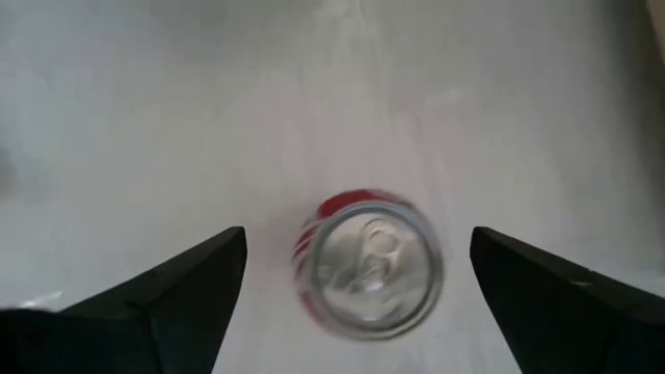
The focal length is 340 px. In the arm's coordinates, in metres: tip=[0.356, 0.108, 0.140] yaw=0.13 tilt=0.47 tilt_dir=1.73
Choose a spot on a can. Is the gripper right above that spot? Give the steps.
Can: pixel (368, 263)
Going straight down, the gripper lands at: (348, 232)
Error right in the image ≈ 0.014 m
Error up in the image ≈ -0.022 m
Image right, in the arm's axes = (cos(yaw), sin(yaw)) = (cos(0.13), sin(0.13)) = (0.992, 0.130)
Image up, in the arm's axes = (-sin(yaw), cos(yaw)) = (-0.130, 0.992)
Move = error right × image right + error up × image up = 0.014 × (0.992, 0.130) + (-0.022) × (-0.130, 0.992) = (0.017, -0.020) m
Target = tip + move = (0.356, 0.108) + (0.017, -0.020) = (0.373, 0.088) m
Distance to move = √(0.017² + (-0.020)²) = 0.026 m
Lined up (within 0.02 m)? 0.026 ≥ 0.02, so no
